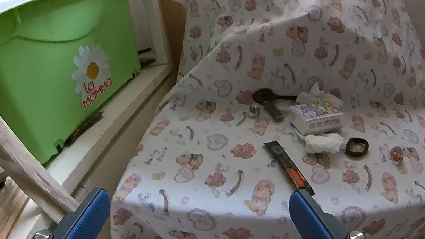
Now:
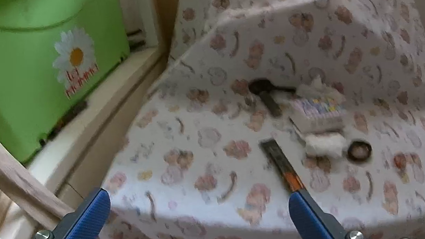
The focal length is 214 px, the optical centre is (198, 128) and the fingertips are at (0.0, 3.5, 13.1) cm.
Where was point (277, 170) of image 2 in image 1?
[280, 166]
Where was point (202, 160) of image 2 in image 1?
[212, 161]
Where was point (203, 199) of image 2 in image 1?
[213, 193]
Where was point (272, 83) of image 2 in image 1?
[274, 93]
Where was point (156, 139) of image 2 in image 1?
[168, 145]
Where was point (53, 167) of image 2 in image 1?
[69, 170]
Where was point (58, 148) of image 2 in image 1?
[75, 154]
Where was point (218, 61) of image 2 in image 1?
[224, 74]
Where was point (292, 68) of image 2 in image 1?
[292, 77]
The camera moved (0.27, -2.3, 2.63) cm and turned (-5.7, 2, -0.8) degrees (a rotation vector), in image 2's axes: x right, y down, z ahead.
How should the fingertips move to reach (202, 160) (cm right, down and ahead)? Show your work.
Same point in image 1: (212, 161)
Lens distortion: small
Without the rotation = (212, 161) rotated by (5.7, -2, 0.8) degrees = (204, 140)
Parallax in y = 140 - 160 = -20 px
Pixels from centre = 140 - 128 = 12 px
Depth = (focal length · move down - pixels from centre · move ahead) / parallax = (214 · (-2.3) - 12 · 2.63) / (-20) = (-492.2 - 31.56) / (-20) = -523.76 / (-20) = 26.2 cm
Right of the camera = (x - centre x) · depth / focal length = (202 - 198) · 26.2 / 214 = 0.5 cm
Down from the camera = (y - centre y) · depth / focal length = (160 - 128) · 26.2 / 214 = 3.9 cm
From the fingertips = (right, down, depth) - fingertips = (0.5, 3.9, 26.2) - (0.0, 3.5, 13.1) = (0.5, 0.4, 13.1) cm
Is that point where the fingertips would close? no
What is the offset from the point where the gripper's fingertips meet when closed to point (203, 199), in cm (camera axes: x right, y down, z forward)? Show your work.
Same point in image 1: (213, 193)
Lens distortion: small
Without the rotation = (213, 193) rotated by (5.7, -2, 0.8) degrees = (204, 170)
Parallax in y = 170 - 199 = -29 px
Pixels from centre = 170 - 128 = 42 px
Depth = (focal length · move down - pixels from centre · move ahead) / parallax = (214 · (-2.3) - 42 · 2.63) / (-29) = (-492.2 - 110.46) / (-29) = -602.66 / (-29) = 20.8 cm
Right of the camera ≈ 0.5 cm
Down from the camera ≈ 7.2 cm
From the fingertips = (right, down, depth) - fingertips = (0.5, 7.2, 20.8) - (0.0, 3.5, 13.1) = (0.5, 3.7, 7.7) cm
Is that point where the fingertips would close? no
